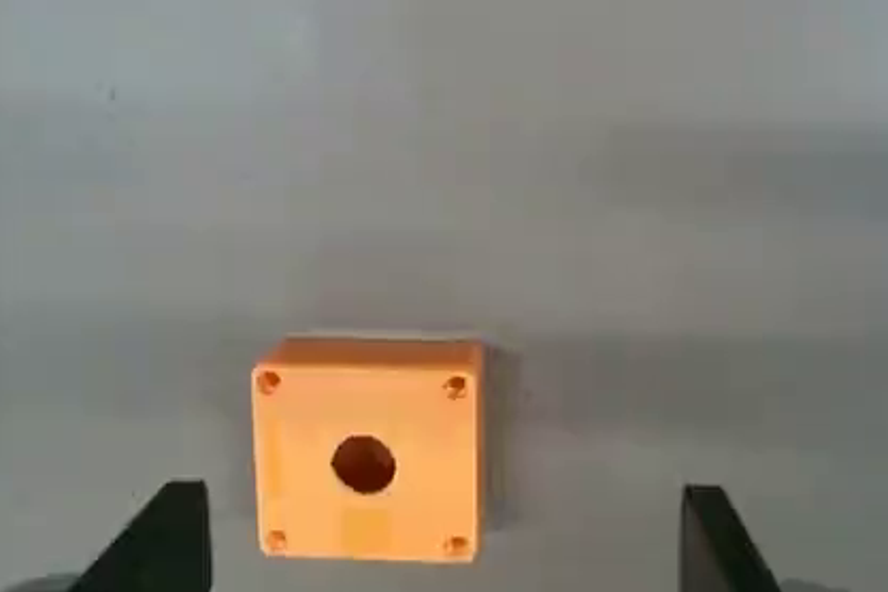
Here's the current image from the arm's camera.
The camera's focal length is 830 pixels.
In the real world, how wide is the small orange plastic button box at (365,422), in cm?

7.6 cm.

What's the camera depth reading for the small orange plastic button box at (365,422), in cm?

27.5 cm.

